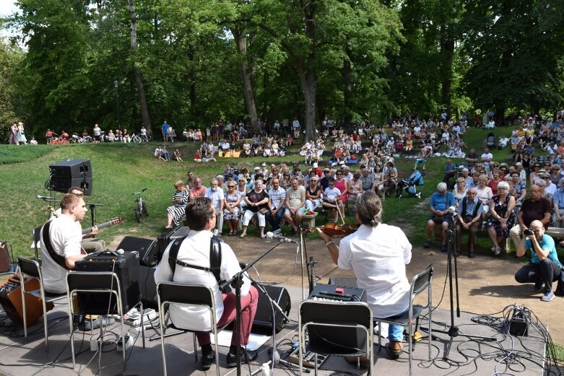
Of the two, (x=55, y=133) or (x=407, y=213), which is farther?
(x=55, y=133)

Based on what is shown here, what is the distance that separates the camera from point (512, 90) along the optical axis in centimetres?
2673

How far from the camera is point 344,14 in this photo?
23.3 meters

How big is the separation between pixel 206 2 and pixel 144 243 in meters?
20.4

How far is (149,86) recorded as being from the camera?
32906 millimetres

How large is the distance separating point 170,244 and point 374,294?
1.79m

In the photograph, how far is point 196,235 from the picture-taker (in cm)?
420

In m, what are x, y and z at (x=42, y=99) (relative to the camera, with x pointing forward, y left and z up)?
(34.47, 16.43, 6.11)

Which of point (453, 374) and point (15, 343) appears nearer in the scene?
point (453, 374)

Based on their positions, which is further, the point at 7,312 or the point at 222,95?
the point at 222,95

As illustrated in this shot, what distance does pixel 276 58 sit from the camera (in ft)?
96.7

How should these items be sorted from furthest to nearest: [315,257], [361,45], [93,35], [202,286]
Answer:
[93,35] → [361,45] → [315,257] → [202,286]

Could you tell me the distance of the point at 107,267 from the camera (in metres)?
4.66

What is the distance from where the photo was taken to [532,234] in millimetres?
6133

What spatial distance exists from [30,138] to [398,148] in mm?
26616

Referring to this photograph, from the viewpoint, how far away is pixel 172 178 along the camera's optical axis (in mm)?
21125

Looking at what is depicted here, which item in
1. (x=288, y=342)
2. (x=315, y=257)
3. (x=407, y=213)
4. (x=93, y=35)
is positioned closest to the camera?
(x=288, y=342)

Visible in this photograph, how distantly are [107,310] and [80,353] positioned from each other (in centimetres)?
78

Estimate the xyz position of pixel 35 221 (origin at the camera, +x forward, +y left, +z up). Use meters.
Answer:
(12.28, 6.05, -0.83)

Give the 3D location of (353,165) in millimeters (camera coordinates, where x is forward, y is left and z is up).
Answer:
(20984, -2992, 937)

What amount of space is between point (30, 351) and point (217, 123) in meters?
28.3

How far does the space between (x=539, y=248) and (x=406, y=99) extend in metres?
27.7

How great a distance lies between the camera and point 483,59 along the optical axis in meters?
28.0
